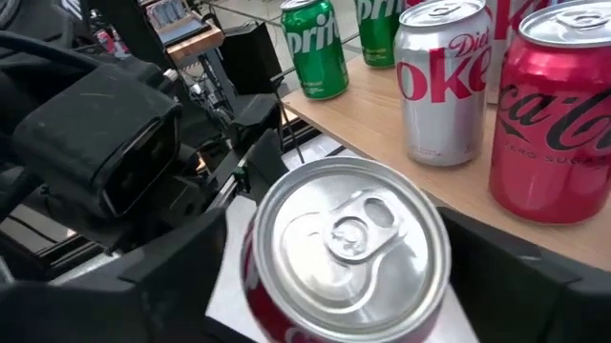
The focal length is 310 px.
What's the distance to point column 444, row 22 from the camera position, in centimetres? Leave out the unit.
19.6

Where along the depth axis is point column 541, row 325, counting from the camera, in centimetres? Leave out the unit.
6.5

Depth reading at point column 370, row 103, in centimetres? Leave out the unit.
38.3

